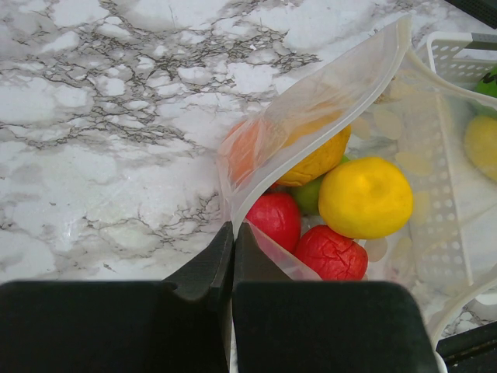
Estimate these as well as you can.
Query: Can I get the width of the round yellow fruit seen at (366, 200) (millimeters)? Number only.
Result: 75
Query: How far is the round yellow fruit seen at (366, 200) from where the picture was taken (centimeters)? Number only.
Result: 24.2
